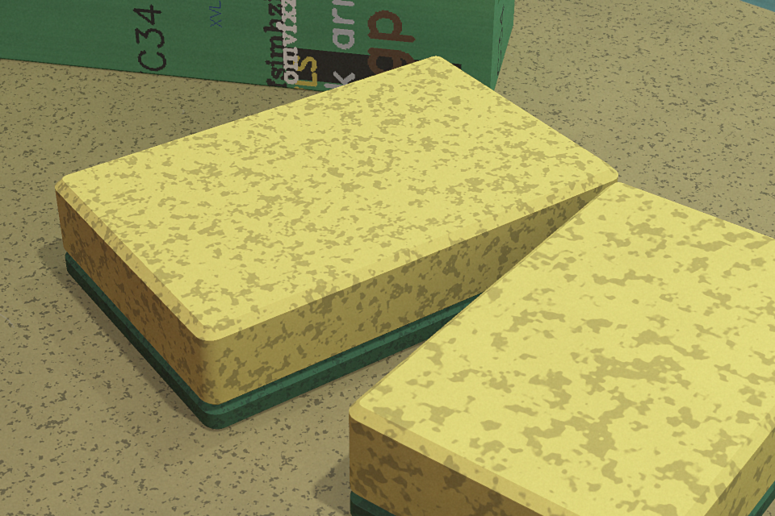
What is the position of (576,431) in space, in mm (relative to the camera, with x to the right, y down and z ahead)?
(35, 32, 269)

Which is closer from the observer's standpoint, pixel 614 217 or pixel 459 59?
pixel 614 217

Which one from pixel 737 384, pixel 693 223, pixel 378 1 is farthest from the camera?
pixel 378 1

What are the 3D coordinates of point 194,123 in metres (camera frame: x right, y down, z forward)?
(-0.055, -0.038, 0.418)

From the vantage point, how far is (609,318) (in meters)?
0.297

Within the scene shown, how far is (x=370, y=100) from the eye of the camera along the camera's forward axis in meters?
0.375

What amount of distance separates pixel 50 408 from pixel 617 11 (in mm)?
248

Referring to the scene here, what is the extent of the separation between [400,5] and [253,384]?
0.145 meters

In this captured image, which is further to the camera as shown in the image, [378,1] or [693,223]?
[378,1]

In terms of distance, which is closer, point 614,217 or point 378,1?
point 614,217

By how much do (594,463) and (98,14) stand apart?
23.7cm

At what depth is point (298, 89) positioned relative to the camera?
435mm

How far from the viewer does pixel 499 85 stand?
0.438m

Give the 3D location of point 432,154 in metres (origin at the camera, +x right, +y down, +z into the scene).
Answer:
(0.011, -0.025, 0.353)

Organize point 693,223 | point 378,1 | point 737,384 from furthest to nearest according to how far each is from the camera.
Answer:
point 378,1, point 693,223, point 737,384

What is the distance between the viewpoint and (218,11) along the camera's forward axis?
1.394ft

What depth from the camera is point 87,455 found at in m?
0.305

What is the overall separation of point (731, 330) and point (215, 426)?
0.357ft

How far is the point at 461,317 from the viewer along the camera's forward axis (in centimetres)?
29.7

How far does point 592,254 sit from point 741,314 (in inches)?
1.38

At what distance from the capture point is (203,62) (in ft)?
1.429

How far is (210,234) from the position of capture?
32.5 cm

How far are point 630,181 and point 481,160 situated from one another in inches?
2.40
